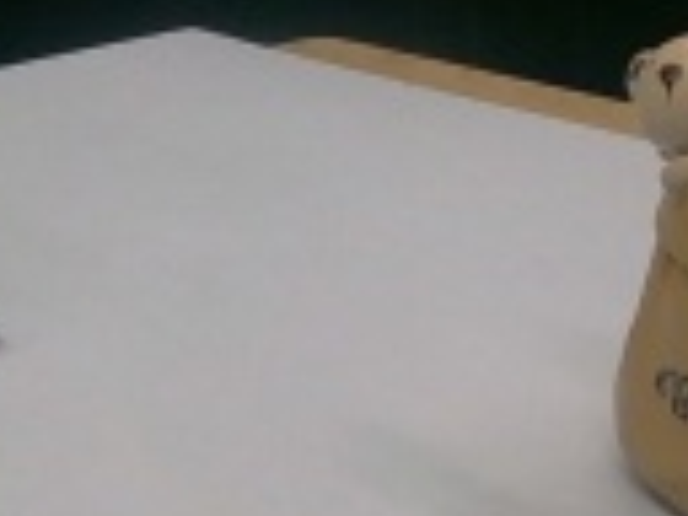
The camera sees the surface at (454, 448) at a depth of 0.284 metres.
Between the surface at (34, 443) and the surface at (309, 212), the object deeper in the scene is the surface at (309, 212).
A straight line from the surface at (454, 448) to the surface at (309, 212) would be 0.175 metres long.
